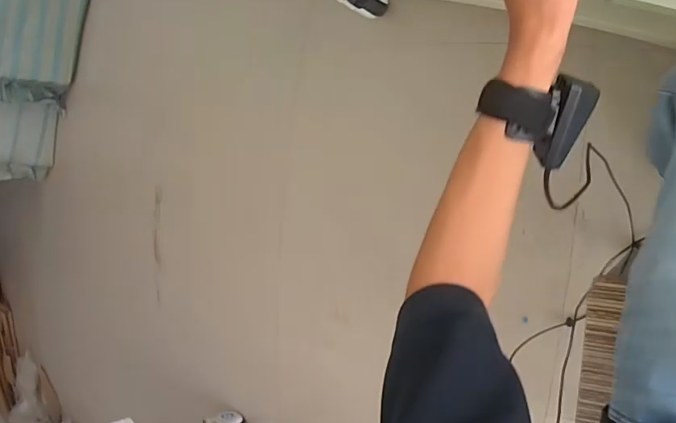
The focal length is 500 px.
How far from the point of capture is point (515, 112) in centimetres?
29.8

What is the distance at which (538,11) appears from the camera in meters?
0.27

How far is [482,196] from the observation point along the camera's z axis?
1.026ft

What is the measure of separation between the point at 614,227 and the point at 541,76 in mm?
707

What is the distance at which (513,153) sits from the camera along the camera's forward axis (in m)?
0.31

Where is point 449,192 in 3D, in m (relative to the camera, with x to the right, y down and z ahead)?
(0.074, -0.013, 0.325)

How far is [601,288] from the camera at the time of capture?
0.50 meters

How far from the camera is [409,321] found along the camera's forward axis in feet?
1.09

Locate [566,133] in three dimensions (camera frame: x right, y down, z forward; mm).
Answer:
(165, -57, 329)

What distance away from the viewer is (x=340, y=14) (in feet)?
3.97

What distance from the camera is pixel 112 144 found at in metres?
2.11

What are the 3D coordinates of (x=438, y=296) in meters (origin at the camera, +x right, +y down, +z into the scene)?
(0.065, 0.056, 0.320)

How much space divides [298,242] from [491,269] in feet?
3.60

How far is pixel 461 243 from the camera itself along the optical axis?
12.58 inches
